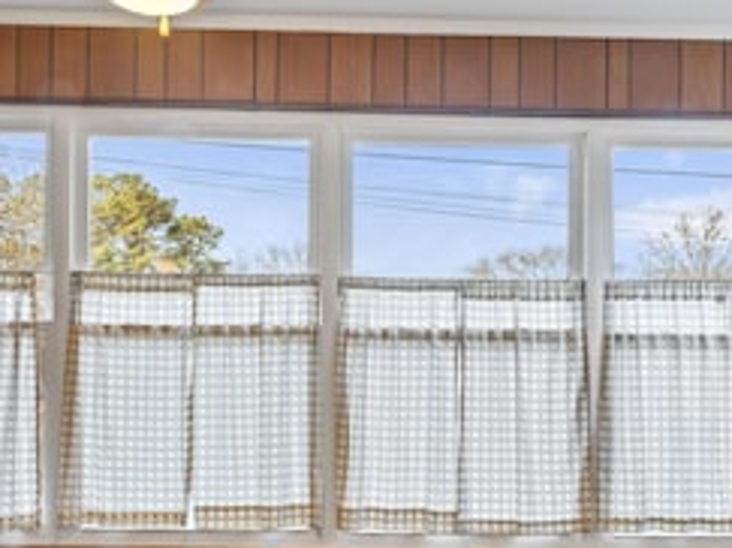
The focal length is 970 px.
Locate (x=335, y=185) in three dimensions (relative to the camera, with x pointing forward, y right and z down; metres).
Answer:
(3.60, -0.11, -0.31)

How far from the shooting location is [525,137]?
365 cm

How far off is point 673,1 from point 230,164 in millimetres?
1642

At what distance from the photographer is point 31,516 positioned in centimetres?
340

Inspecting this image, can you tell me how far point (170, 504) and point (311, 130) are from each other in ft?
4.74

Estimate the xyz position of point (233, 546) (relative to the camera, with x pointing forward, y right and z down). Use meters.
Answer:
(3.41, -0.48, 0.99)

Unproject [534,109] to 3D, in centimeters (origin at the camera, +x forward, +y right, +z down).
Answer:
(362, 61, -58)

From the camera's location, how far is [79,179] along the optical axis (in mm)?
3598

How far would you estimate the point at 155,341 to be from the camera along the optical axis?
3464 mm

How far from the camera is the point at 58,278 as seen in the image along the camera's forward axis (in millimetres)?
3535

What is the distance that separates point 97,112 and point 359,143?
0.95m

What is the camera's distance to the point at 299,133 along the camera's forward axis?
363 cm

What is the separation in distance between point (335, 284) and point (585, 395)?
3.24 feet

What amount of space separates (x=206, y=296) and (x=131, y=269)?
306 mm

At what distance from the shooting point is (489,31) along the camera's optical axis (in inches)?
143

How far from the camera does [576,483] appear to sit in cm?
344

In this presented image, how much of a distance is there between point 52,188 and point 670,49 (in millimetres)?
2295

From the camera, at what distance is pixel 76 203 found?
11.8 feet
